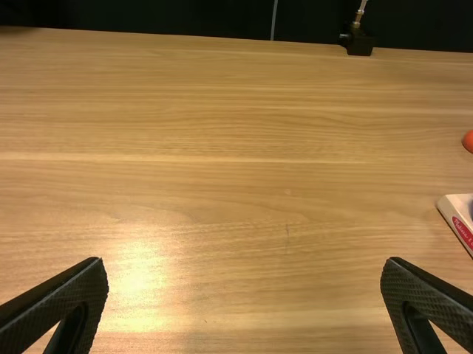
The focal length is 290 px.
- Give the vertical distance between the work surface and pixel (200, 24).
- 1.9 centimeters
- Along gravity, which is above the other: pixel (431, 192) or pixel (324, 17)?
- Pixel (324, 17)
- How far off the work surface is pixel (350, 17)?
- 4.9 centimeters
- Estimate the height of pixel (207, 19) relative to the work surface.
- 3.0 centimeters
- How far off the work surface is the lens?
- 20.7 centimeters
